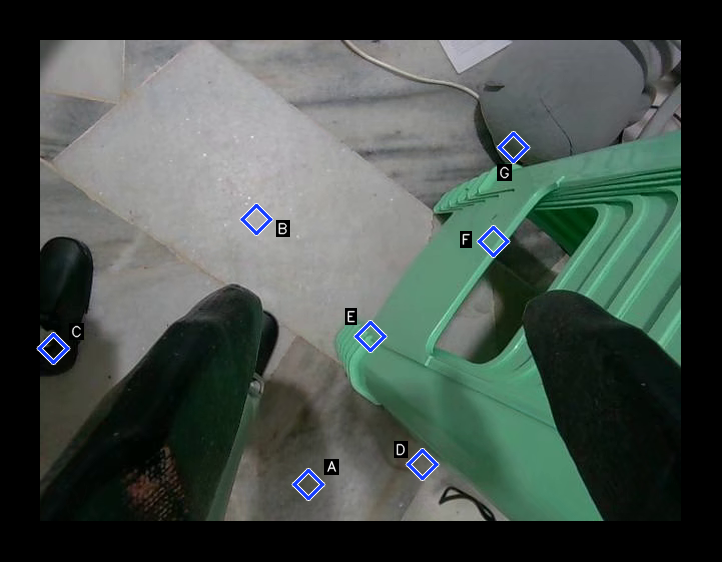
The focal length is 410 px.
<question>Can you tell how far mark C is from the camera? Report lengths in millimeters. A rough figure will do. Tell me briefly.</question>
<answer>Roughly 561 mm.</answer>
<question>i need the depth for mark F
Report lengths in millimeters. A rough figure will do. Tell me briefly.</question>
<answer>Mark F sits about 423 mm away.</answer>
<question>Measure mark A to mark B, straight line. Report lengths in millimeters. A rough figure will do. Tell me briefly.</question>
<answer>I'd say 434 mm.</answer>
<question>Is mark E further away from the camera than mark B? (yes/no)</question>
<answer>no</answer>
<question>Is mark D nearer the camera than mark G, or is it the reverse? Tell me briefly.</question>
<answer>Mark G is nearer the lens.</answer>
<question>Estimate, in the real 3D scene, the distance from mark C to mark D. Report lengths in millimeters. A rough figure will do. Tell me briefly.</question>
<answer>They're about 591 mm apart.</answer>
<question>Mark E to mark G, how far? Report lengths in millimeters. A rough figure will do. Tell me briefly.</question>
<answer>Estimated: 352 mm.</answer>
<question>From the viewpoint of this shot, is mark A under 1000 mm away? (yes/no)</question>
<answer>yes</answer>
